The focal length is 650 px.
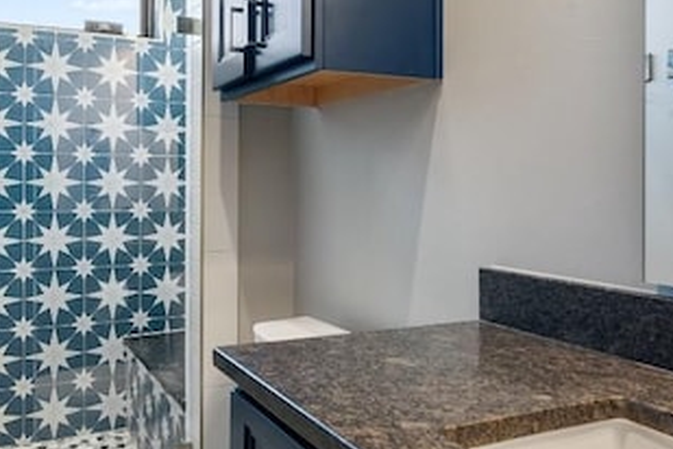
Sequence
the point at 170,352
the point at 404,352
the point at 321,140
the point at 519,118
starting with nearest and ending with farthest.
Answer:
the point at 404,352 → the point at 519,118 → the point at 321,140 → the point at 170,352

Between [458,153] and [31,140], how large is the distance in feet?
6.46

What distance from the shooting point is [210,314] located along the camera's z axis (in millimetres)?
1931

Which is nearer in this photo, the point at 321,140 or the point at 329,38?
the point at 329,38

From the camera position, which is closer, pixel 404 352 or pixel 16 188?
pixel 404 352

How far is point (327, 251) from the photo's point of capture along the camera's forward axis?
187 cm

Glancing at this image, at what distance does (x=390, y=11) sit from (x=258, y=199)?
2.77 feet

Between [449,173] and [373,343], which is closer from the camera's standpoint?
[373,343]

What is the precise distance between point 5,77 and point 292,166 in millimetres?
1380

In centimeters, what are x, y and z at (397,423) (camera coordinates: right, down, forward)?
(6, 21, 72)

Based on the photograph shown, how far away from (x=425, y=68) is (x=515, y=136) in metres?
0.25

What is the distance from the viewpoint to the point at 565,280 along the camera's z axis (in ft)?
3.72

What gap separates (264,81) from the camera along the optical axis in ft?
4.94

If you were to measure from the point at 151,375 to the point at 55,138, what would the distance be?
3.54ft

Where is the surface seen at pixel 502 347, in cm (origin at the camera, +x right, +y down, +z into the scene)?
(26, 20, 108)

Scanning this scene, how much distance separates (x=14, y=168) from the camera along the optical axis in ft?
8.45

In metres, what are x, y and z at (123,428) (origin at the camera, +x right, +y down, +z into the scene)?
(-0.95, 0.89, 2.81)

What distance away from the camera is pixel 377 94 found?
1.61 metres

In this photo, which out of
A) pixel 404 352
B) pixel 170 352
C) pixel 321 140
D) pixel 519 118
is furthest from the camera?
pixel 170 352

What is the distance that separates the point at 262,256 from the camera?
2022 mm

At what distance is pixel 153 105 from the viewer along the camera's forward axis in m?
2.75

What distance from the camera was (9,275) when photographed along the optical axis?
8.49 ft

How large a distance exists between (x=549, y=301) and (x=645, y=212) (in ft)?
0.71
